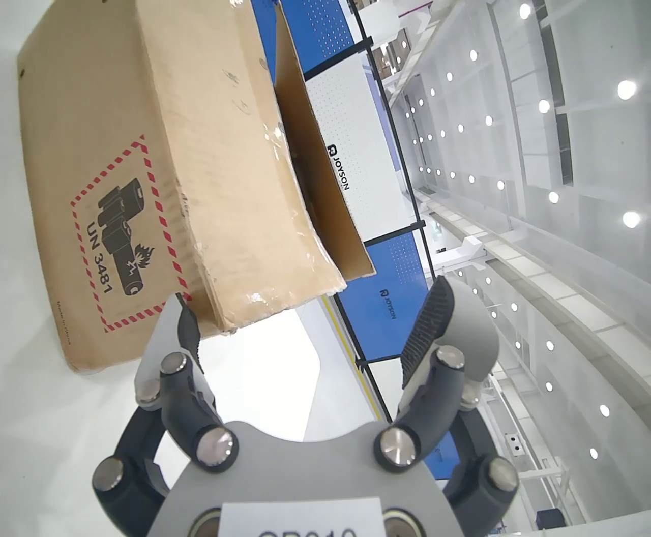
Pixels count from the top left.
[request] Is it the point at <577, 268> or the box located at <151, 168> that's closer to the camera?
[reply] box located at <151, 168>
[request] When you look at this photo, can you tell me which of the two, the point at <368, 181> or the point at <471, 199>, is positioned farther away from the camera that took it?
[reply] point at <471, 199>
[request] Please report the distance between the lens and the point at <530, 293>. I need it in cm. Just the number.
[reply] 536
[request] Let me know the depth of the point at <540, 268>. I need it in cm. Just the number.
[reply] 521
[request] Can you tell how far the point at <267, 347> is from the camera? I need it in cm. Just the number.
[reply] 43
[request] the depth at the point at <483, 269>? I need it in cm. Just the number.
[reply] 615
